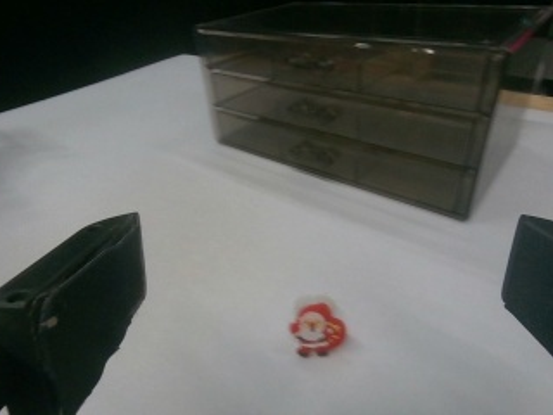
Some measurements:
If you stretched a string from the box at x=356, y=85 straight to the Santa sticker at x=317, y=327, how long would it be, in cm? Roughly 15.3 centimeters in a straight line.
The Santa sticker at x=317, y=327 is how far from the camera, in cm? Maybe 16.7 centimeters.
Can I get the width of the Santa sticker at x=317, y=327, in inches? roughly 0.9 inches
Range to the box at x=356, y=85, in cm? 23.9 centimeters, roughly.
